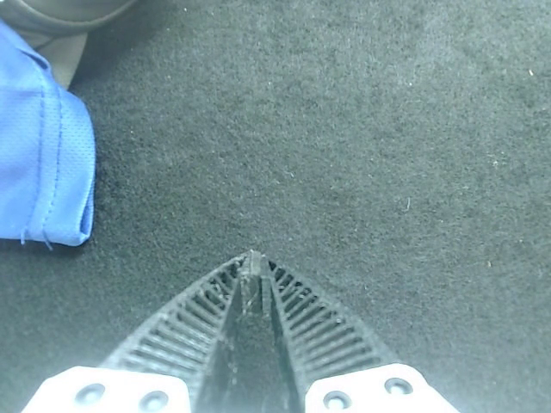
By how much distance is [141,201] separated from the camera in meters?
0.152

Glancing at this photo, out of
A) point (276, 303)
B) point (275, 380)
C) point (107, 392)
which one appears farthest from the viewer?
point (275, 380)

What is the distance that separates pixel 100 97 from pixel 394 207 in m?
0.124

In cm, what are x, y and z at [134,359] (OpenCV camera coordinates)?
(-3.0, 3.4, 8.5)

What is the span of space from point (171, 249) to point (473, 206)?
0.371 ft

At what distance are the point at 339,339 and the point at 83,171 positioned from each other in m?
0.107

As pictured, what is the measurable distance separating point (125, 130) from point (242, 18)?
2.58 inches

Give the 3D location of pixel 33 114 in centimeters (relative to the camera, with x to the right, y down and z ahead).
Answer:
(-8.3, -3.0, 13.6)

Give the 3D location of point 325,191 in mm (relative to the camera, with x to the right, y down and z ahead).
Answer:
(20, -4, 148)

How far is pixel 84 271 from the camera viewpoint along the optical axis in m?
0.151

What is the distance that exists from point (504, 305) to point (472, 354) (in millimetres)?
21

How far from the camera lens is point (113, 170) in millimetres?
154

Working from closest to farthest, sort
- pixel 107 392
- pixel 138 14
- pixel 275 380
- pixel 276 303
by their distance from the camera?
1. pixel 107 392
2. pixel 276 303
3. pixel 275 380
4. pixel 138 14

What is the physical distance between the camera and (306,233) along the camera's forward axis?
0.479 ft

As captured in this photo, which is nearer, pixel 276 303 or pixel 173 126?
pixel 276 303

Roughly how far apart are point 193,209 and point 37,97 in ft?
0.216

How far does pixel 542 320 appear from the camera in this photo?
5.39 inches

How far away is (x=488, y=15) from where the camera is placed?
153 mm

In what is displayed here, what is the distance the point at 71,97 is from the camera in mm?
144

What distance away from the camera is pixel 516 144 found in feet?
0.478

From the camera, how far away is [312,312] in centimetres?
10.0

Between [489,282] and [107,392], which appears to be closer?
[107,392]

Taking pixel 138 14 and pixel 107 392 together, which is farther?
pixel 138 14
